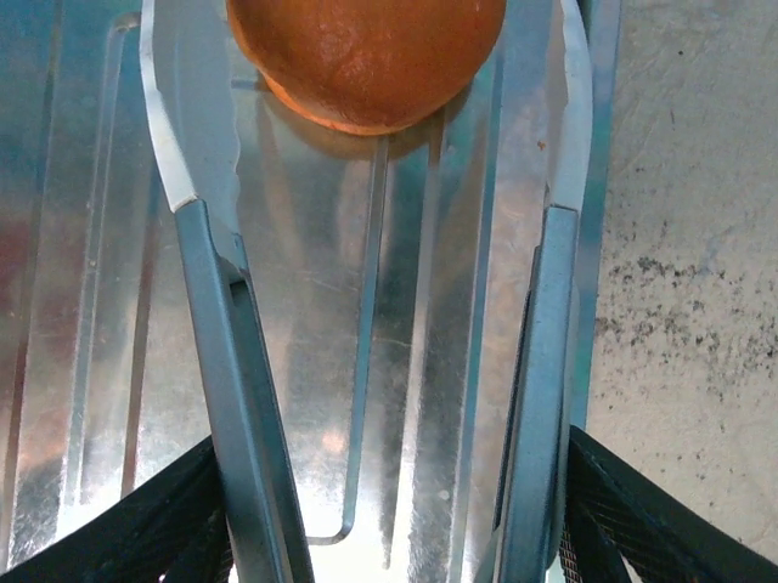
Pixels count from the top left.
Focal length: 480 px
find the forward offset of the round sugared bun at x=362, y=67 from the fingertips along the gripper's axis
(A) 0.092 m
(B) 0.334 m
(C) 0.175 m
(A)
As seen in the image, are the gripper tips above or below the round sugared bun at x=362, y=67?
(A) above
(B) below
(B)
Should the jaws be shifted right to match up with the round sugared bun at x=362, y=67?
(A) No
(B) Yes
(A)
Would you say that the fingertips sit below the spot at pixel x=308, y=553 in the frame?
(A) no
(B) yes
(A)
